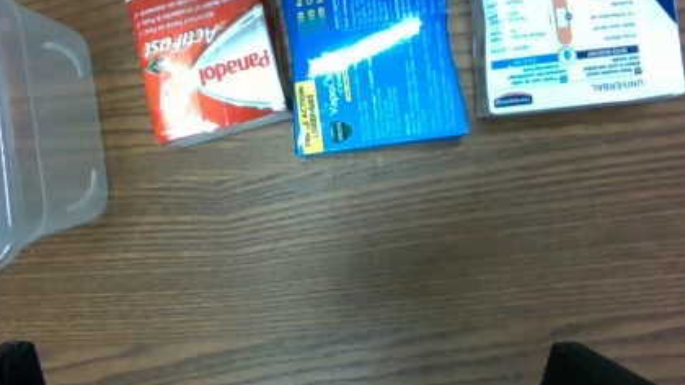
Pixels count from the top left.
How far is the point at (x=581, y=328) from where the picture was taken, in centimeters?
roughly 28.2 cm
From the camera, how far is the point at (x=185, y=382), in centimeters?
roughly 30.3 cm
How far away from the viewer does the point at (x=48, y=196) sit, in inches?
roughly 9.1 in
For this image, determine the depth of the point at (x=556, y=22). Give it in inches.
roughly 9.2 in
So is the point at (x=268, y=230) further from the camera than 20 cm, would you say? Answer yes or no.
yes
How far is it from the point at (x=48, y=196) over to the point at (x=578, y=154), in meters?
roughly 0.257 m
